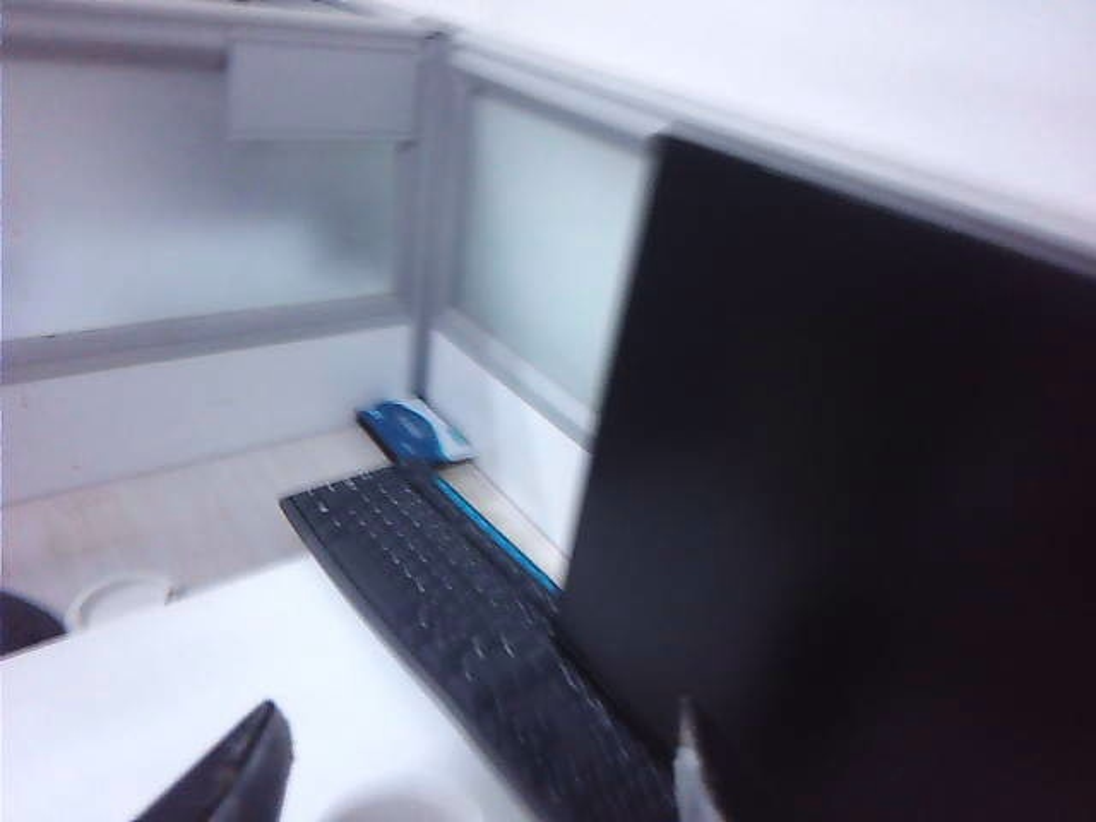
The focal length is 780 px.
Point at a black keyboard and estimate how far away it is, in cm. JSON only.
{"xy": [464, 625], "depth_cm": 60.5}
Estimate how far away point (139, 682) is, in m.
0.55
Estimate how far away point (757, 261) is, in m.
0.33
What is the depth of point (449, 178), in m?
0.86
